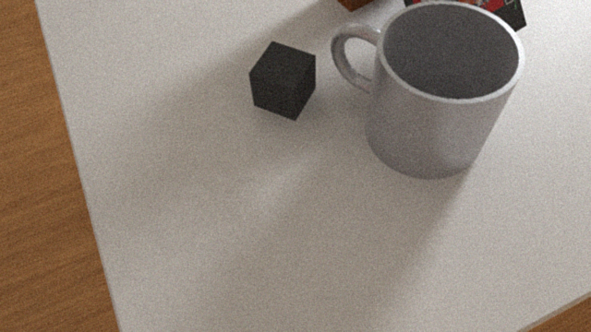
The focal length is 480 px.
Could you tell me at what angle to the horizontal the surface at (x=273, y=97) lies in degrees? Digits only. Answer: 90
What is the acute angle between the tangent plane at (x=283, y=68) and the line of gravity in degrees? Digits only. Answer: 90
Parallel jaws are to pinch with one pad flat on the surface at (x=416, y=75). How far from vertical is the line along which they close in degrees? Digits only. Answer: 90
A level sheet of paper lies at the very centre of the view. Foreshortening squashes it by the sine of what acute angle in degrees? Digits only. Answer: 58
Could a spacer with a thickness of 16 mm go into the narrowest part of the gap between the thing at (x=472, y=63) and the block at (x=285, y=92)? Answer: no
